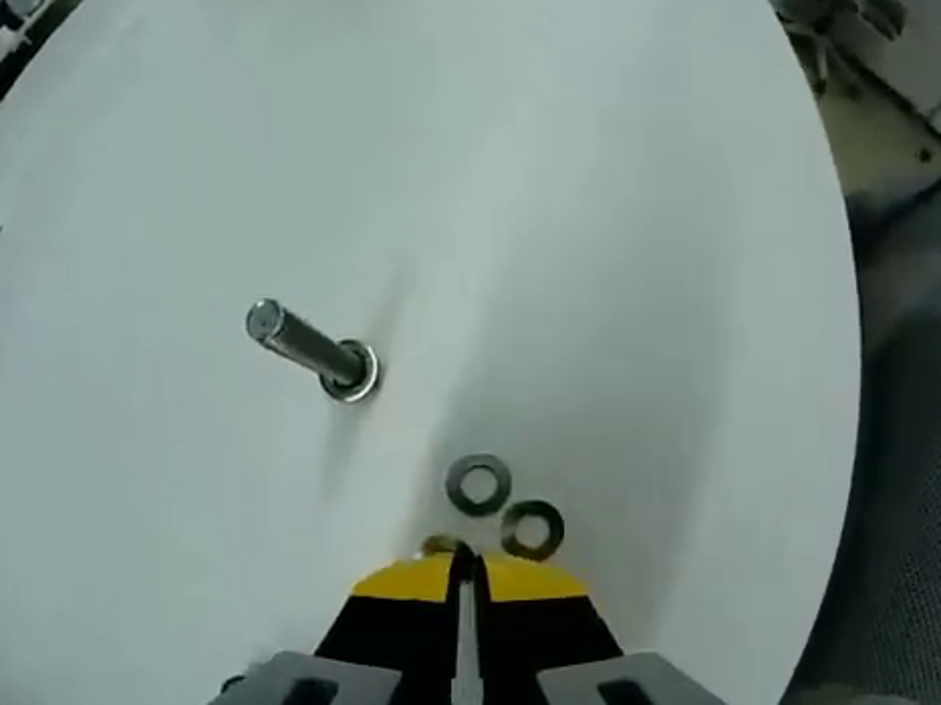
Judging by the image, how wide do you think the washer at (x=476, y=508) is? 2.0cm
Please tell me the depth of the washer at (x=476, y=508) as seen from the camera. 12.7cm
